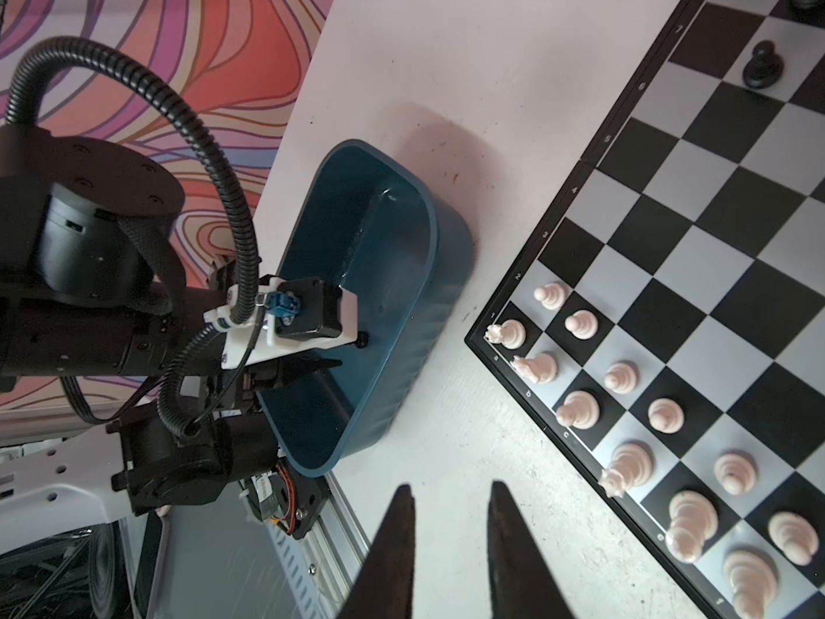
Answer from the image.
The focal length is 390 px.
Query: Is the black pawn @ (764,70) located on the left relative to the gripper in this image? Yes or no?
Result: No
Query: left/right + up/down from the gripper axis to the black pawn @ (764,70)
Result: Right by 0.155 metres, then up by 0.088 metres
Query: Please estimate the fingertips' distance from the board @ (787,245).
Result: 0.195 metres
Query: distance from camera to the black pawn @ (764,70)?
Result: 0.188 metres
